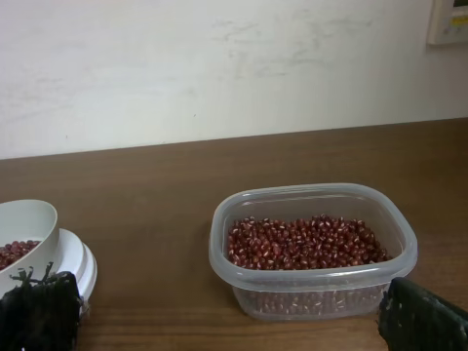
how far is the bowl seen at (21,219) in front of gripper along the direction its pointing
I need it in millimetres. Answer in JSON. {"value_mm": 203}
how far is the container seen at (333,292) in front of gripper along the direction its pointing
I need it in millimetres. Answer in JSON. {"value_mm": 106}
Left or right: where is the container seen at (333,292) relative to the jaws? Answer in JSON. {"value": "right"}
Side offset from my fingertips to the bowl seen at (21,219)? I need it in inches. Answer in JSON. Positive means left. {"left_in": 8.7}
